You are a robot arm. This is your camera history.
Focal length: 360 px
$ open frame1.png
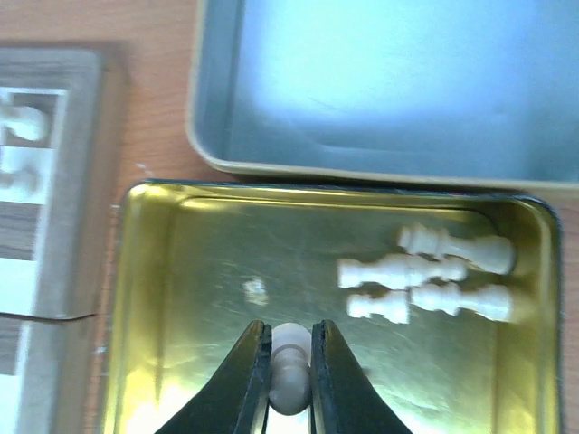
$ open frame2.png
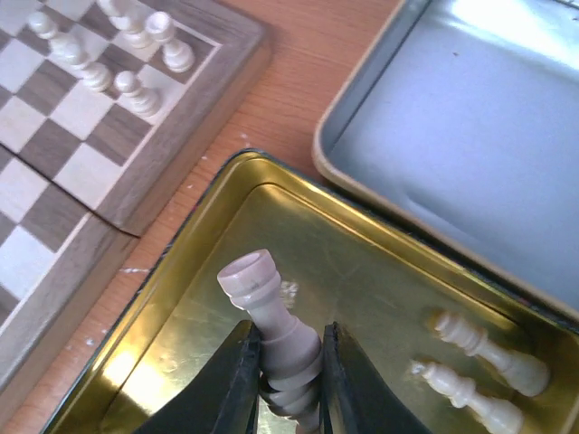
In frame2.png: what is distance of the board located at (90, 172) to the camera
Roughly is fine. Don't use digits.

twenty centimetres

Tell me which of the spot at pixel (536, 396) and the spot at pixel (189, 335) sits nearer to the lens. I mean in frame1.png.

the spot at pixel (536, 396)

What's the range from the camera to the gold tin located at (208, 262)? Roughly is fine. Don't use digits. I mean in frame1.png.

nineteen centimetres

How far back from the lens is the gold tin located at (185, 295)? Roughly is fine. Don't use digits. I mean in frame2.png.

twenty centimetres

